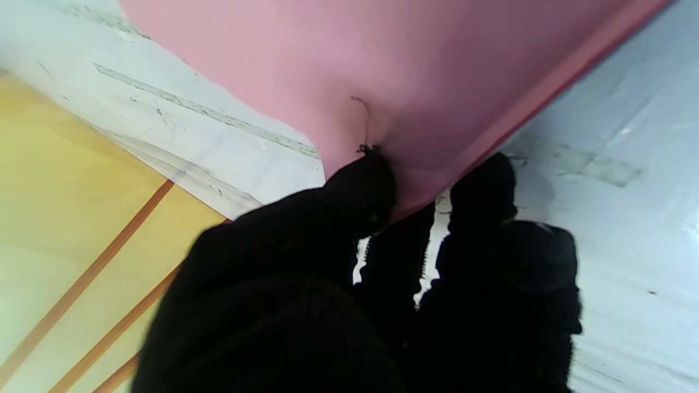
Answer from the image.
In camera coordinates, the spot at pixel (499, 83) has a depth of 7.8 cm.
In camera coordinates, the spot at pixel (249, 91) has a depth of 14.2 cm.
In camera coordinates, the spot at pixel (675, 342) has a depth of 12.5 cm.
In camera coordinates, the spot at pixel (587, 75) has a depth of 6.8 cm.
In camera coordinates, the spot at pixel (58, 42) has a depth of 21.0 cm.
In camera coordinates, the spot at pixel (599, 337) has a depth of 15.3 cm.
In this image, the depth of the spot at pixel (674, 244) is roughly 9.0 cm.
